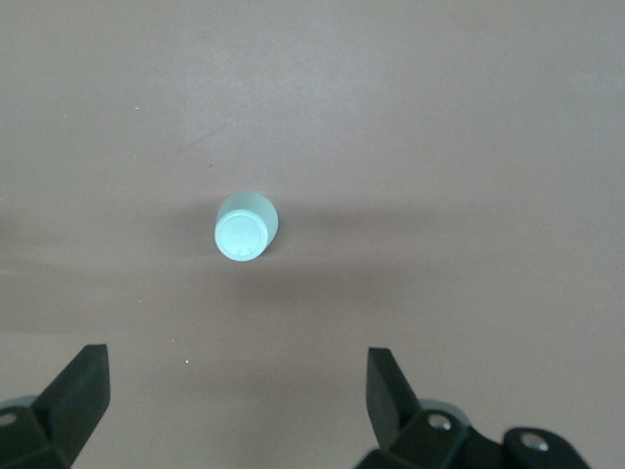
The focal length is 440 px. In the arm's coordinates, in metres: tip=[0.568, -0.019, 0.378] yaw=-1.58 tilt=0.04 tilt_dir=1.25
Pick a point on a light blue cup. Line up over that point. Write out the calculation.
Light blue cup: at (247, 222)
Going straight down, the gripper lands at: (270, 220)
Gap right in the image: about -0.022 m
Gap up in the image: about 0.005 m
Image right, in the arm's axes = (cos(yaw), sin(yaw)) = (cos(-1.58), sin(-1.58)) = (-0.009, -1.000)
Image up, in the arm's axes = (-sin(yaw), cos(yaw)) = (1.000, -0.009)
Move = gap right * image right + gap up * image up = -0.022 * (-0.009, -1.000) + 0.005 * (1.000, -0.009) = (0.005, 0.022) m
Target = tip + move = (0.568, -0.019) + (0.005, 0.022) = (0.573, 0.003) m
Distance to move = sqrt(0.005^2 + 0.022^2) = 0.023 m
Lined up to begin with (within 0.02 m)? 0.023 >= 0.02, so no
